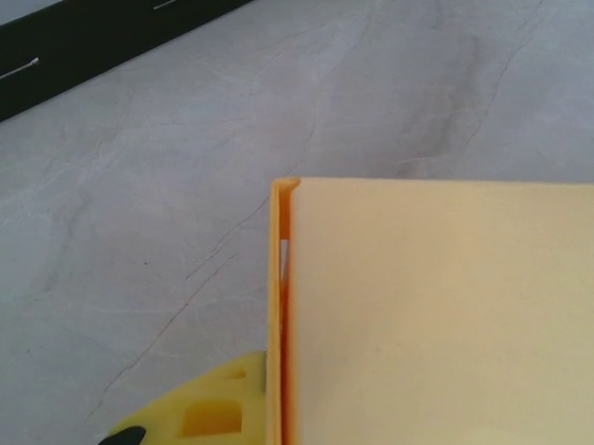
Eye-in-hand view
Which is closer to the camera if you compare the spot at pixel <147, 41> and the spot at pixel <102, 173>?
Answer: the spot at pixel <102, 173>
How far is the spot at pixel <278, 11> from me, looking through this camera?
Answer: 0.235 m
Which has the larger distance to the camera, the spot at pixel <79, 269> or the spot at pixel <368, 28>?
Answer: the spot at pixel <368, 28>
Give me the depth of the spot at pixel <435, 39>.
Answer: 0.230 m
